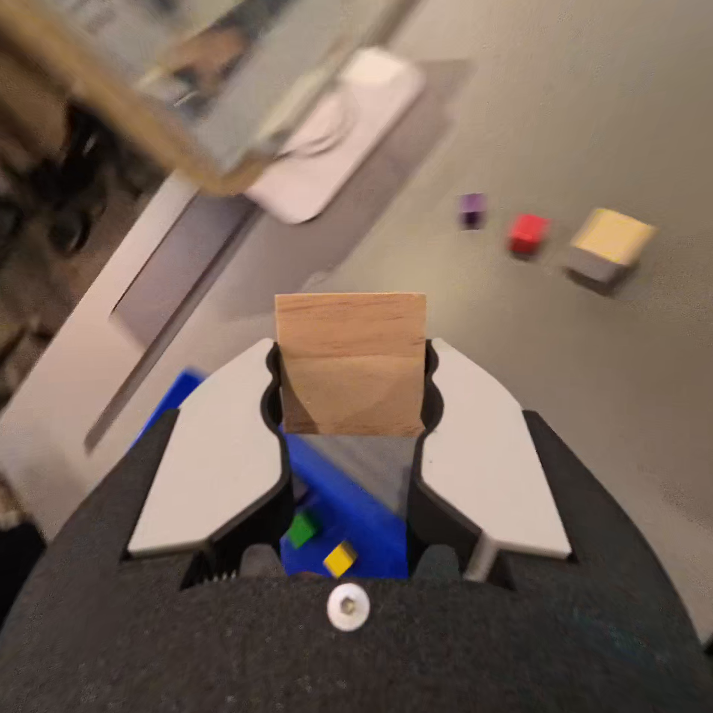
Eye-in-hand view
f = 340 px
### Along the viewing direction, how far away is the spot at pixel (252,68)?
0.273 m.

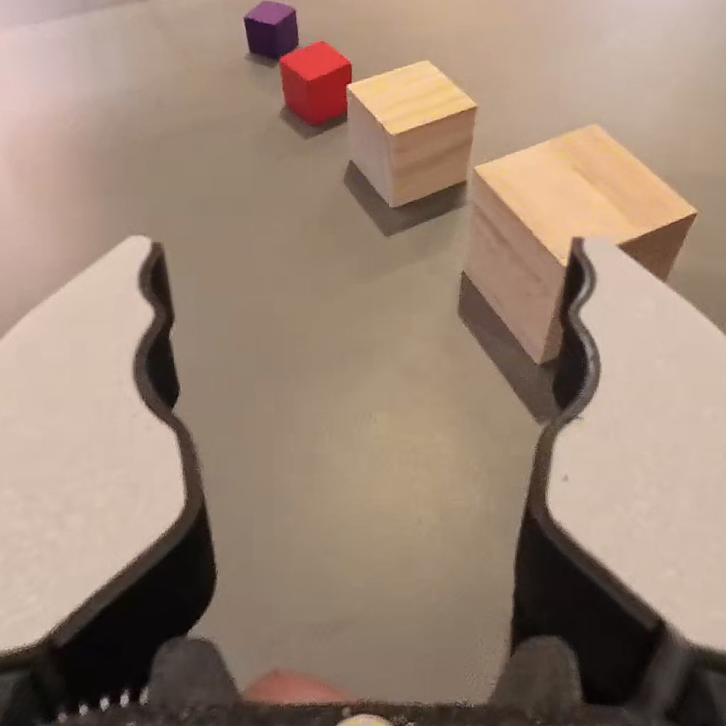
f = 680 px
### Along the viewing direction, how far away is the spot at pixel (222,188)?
0.292 m.

